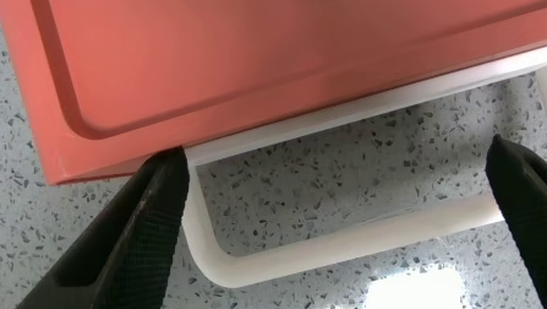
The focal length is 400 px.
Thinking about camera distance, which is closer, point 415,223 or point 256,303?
point 415,223

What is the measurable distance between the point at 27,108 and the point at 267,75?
6.9 centimetres

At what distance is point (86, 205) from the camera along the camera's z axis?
0.665 ft

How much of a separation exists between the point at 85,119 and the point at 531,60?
13.2 centimetres

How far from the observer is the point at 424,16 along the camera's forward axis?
10.2 centimetres

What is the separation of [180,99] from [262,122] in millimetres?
24

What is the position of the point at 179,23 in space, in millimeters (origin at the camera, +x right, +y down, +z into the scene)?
(-26, -36, 113)

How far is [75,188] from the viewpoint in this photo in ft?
0.668

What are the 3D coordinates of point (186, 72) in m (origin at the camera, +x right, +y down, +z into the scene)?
(-0.024, -0.022, 0.112)

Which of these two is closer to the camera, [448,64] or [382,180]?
[448,64]

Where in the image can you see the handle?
[340, 245]

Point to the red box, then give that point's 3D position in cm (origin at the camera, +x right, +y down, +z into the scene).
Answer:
(316,37), at (1.2, -3.1, 10.7)

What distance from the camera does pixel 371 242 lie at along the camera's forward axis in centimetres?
13.7

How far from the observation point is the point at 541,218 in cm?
8.4

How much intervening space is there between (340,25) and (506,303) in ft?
0.493

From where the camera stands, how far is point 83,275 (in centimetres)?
7.9

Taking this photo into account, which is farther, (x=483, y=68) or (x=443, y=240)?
(x=443, y=240)

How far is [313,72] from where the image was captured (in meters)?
0.106

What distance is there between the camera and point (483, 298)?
17.1 cm
